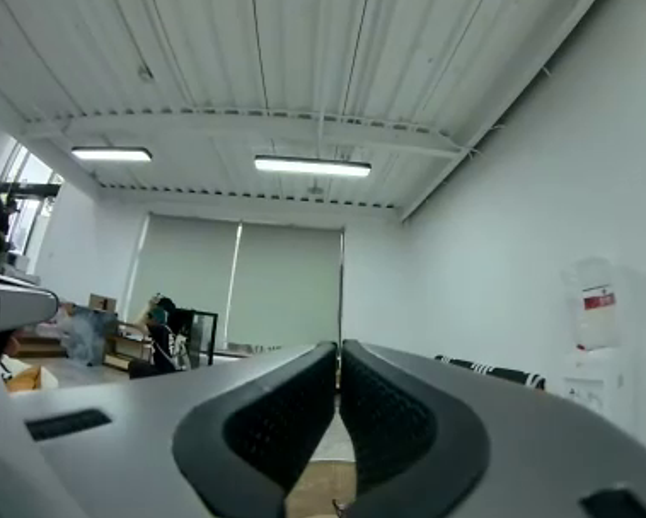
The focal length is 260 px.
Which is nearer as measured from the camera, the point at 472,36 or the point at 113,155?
the point at 472,36

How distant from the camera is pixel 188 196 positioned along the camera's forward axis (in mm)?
3979

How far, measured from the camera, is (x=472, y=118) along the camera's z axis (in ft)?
6.335

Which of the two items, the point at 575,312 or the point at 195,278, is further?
the point at 195,278

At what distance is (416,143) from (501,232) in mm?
1156

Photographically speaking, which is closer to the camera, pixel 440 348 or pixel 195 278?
pixel 440 348

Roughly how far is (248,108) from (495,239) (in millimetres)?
2577

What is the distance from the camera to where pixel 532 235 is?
1.561 meters

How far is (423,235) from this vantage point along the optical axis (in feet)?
11.417

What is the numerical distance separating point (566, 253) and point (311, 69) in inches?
89.32

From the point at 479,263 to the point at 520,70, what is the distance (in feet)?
5.593

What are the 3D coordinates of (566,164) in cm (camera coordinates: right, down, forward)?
(159.7, -56.5, 119.7)

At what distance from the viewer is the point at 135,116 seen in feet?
7.059

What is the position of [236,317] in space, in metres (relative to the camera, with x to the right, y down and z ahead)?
(-1.329, 0.917, 3.923)

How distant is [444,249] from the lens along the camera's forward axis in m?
2.915

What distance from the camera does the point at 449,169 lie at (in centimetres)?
253.3

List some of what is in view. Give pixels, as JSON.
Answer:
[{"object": "table", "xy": [312, 508]}]

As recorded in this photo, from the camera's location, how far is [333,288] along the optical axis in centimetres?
407.5
